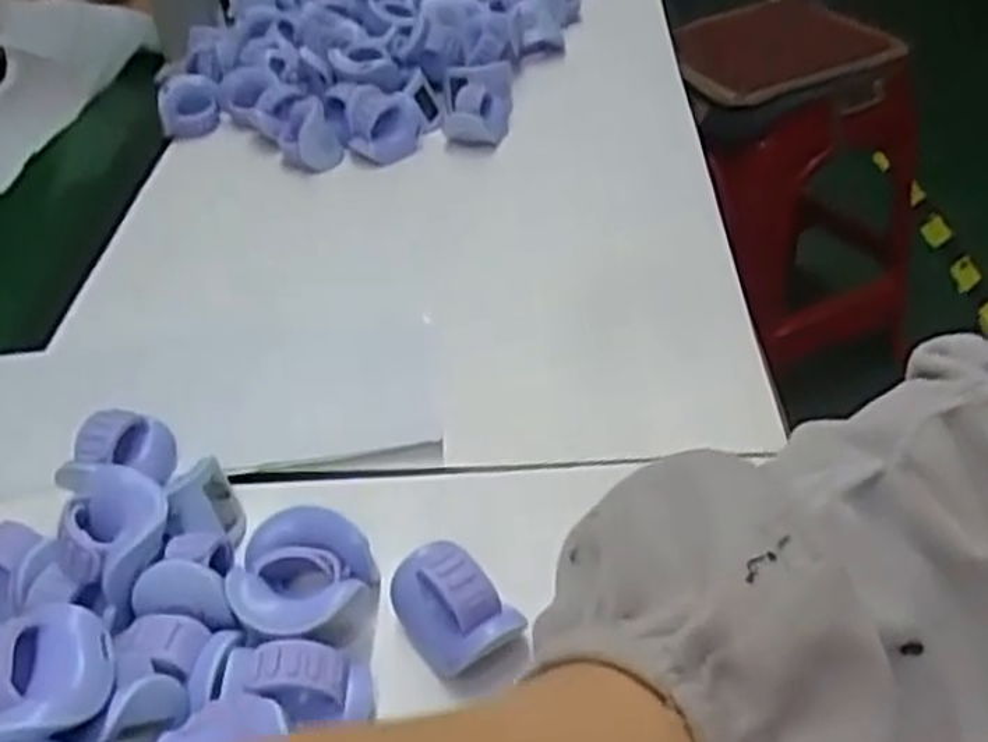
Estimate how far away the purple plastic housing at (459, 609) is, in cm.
31.3
